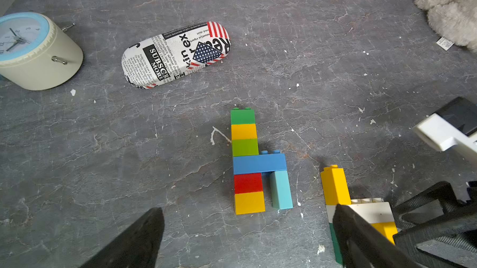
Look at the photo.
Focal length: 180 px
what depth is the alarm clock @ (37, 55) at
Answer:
Approx. 21.1 cm
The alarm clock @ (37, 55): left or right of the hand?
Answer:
Left
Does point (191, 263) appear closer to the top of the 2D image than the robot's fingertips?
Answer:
No
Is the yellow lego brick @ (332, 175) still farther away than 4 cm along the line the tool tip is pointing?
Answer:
Yes
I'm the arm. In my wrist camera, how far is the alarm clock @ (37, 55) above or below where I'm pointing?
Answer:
Up by 5.4 cm
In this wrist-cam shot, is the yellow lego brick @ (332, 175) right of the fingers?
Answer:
Yes
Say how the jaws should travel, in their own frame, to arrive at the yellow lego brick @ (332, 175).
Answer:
Right by 10.3 cm, then down by 7.1 cm, then forward by 10.5 cm
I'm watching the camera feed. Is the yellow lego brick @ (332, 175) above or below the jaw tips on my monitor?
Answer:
Above
